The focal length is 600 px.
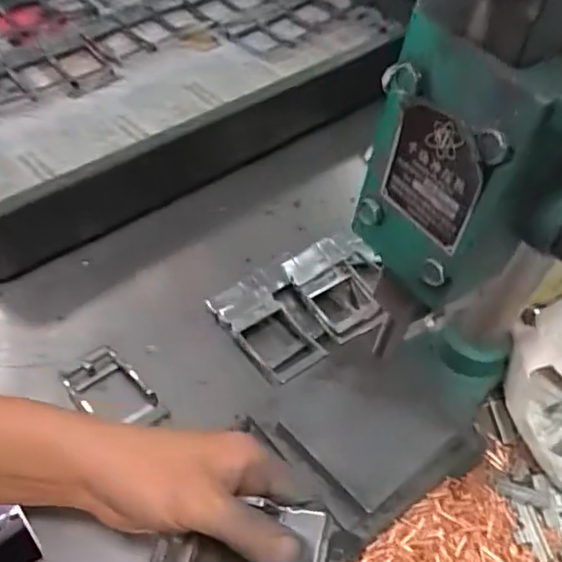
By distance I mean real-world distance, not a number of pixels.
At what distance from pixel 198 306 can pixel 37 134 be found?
0.748ft

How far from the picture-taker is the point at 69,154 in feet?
1.744

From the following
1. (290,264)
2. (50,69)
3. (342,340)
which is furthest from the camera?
(50,69)

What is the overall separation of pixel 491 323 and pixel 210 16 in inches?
18.36

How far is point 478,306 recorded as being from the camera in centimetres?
35.6

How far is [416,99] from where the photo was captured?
20.3cm

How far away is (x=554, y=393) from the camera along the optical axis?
413 mm

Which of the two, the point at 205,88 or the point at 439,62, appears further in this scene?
the point at 205,88

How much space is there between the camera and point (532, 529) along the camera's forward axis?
0.337 metres

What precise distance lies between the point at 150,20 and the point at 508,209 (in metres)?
0.545

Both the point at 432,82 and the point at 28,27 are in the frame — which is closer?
the point at 432,82

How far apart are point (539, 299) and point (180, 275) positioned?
25.1 cm

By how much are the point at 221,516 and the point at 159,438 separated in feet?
0.152

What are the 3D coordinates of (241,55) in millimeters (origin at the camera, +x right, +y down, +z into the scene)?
(-39, -218, 634)

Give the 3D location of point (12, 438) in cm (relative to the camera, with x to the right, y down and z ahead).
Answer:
(-12.8, 7.6, 27.7)

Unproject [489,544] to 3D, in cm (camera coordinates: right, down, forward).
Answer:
(12.0, 15.2, 32.9)

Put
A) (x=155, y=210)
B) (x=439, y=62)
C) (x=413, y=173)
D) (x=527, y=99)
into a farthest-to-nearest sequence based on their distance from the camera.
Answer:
(x=155, y=210), (x=413, y=173), (x=439, y=62), (x=527, y=99)

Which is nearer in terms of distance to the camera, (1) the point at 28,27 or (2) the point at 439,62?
(2) the point at 439,62

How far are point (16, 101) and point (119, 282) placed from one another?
21.7cm

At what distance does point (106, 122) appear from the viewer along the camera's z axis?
54.8 centimetres

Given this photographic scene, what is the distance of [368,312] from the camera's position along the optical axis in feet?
1.333

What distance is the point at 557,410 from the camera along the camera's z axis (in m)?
0.387

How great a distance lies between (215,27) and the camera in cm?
64.7
